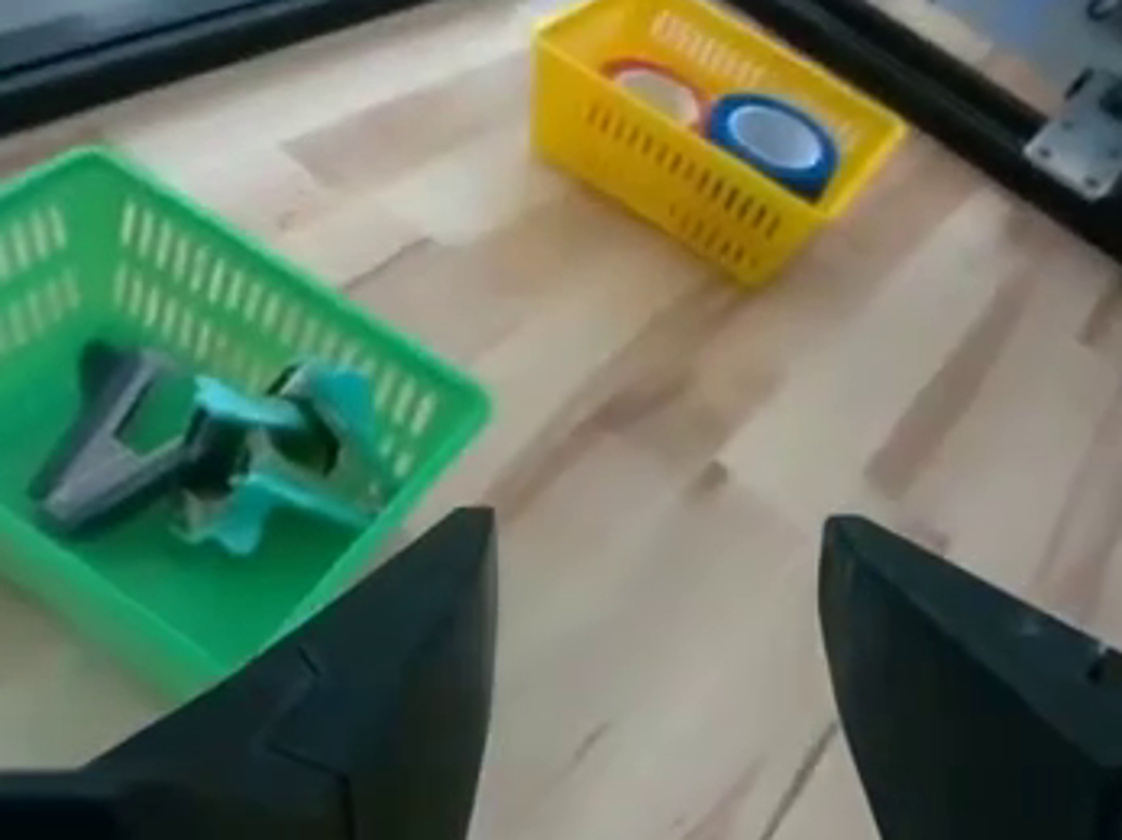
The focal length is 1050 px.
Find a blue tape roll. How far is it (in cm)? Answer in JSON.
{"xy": [767, 134], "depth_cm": 56.0}
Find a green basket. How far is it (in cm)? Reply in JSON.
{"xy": [118, 399], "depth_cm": 34.7}
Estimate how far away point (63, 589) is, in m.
0.278
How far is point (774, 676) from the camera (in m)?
0.392
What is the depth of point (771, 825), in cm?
34.6
